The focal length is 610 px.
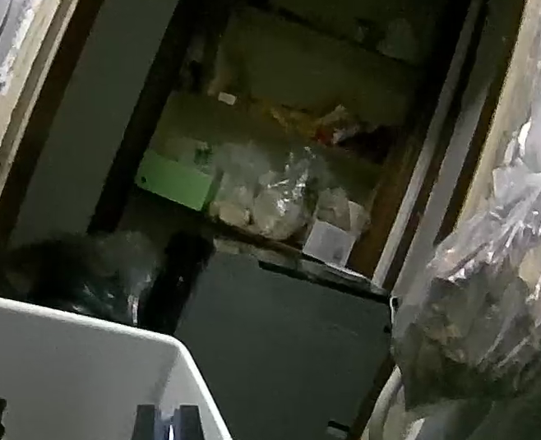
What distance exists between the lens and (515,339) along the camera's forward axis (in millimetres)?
543

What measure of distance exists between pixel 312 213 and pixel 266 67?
53.1cm

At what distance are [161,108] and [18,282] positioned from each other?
772 mm

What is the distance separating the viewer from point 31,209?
196.9 cm

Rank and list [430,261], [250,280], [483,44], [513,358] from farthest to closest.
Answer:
[483,44]
[250,280]
[430,261]
[513,358]

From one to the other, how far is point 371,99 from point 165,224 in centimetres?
83.9

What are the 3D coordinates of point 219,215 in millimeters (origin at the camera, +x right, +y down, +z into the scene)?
(-174, -14, 2083)

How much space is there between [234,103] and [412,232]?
73.7 cm

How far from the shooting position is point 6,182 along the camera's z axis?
0.911 metres

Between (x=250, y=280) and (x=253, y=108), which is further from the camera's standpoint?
(x=253, y=108)

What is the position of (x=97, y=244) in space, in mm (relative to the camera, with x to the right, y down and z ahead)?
(-537, 74, 1852)

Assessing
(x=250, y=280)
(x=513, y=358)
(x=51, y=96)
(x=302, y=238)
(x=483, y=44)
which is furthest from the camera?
(x=302, y=238)

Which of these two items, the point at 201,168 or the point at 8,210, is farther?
the point at 201,168

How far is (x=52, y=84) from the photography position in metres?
0.936

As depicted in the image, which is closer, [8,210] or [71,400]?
[71,400]

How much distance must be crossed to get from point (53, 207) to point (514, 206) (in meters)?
1.704

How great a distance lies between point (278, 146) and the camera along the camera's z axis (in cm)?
210.6

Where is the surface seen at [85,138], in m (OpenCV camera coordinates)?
(-0.616, -0.282, 1.992)

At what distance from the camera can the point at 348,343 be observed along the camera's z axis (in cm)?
122.3

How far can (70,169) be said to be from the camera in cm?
198.7

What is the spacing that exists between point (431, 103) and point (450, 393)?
1.597m

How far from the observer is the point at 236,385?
1.206m

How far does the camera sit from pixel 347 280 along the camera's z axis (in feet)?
4.335
